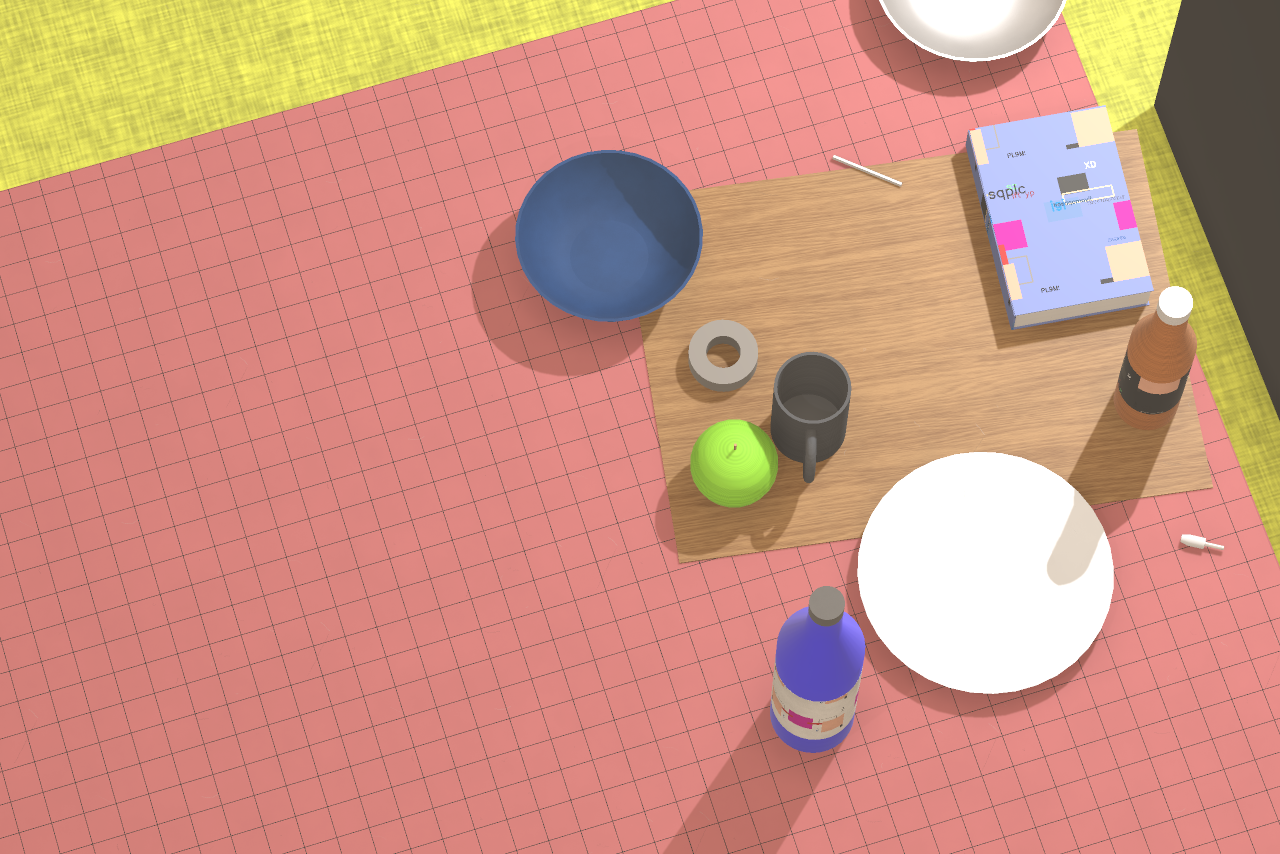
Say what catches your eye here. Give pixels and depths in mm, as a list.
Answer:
- mug [810,409]: 3979 mm

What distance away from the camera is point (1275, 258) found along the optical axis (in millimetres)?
4469

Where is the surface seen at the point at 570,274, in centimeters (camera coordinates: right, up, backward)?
(-6.5, 14.2, -402.7)

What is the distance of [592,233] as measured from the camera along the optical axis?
404.3 centimetres

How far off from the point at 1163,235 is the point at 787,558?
0.96 meters

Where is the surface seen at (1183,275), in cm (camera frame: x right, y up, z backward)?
(59.1, 16.5, -469.9)

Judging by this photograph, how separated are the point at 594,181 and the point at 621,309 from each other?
129 millimetres

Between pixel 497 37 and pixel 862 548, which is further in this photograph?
pixel 497 37

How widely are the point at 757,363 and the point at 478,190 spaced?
31.5 centimetres

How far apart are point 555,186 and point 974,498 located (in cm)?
48.8

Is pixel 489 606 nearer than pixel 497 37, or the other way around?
pixel 489 606

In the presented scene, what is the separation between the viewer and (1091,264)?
4000 mm

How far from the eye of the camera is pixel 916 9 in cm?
412.8

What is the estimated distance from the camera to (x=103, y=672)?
389.0 centimetres

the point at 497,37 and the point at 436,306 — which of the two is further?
the point at 497,37

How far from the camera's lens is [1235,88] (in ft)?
14.54

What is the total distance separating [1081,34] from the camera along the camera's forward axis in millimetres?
4805

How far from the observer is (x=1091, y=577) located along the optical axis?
391.1cm
